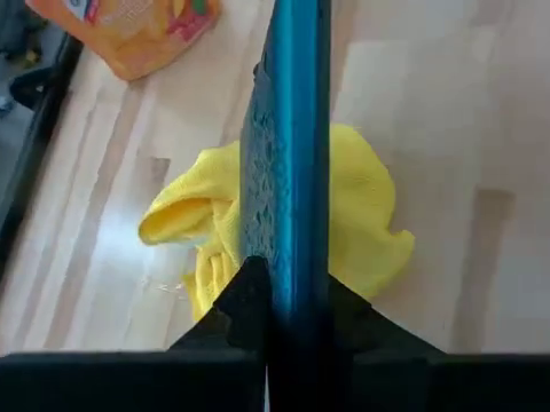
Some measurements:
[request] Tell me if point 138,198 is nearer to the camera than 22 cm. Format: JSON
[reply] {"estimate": false}
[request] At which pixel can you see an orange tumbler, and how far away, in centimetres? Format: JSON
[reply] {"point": null, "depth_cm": null}
